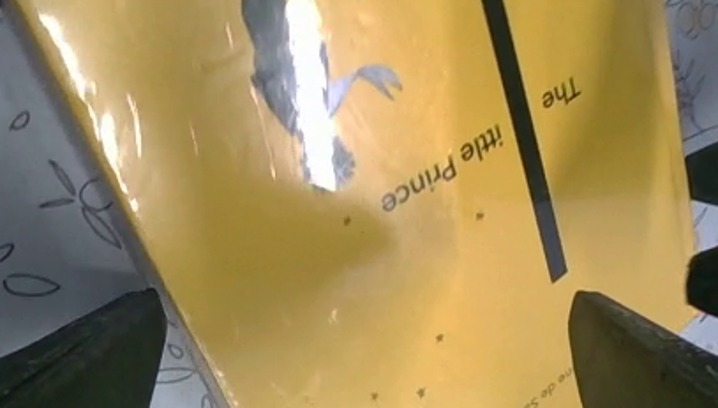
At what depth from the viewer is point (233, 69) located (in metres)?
0.139

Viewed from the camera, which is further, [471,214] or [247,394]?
[471,214]

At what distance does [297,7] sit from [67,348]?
73 millimetres

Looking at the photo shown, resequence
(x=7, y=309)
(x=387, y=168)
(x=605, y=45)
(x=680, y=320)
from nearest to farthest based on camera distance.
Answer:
(x=7, y=309)
(x=387, y=168)
(x=605, y=45)
(x=680, y=320)

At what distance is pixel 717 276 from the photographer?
0.521 feet

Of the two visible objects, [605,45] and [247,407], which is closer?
[247,407]

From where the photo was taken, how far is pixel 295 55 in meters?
0.145

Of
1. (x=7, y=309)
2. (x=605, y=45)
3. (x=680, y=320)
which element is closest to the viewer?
(x=7, y=309)

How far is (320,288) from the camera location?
0.159 meters

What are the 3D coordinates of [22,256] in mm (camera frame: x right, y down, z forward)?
(-62, 10, 139)

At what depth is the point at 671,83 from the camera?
0.684 ft

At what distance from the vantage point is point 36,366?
0.337 feet

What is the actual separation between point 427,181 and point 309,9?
0.154ft

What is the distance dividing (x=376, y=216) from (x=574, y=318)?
46 mm

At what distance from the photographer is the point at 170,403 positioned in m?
0.162

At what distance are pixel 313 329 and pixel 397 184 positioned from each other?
0.117ft

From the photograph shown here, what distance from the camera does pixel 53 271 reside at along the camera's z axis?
0.469 feet

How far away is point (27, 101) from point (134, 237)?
3.3 centimetres

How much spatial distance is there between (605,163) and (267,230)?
0.324 ft

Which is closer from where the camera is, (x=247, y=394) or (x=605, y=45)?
(x=247, y=394)

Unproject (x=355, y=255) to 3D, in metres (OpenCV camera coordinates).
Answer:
(-0.001, 0.011, 0.162)

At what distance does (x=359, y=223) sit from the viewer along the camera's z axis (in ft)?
0.527

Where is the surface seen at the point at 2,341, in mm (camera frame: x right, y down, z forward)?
(-66, 26, 141)
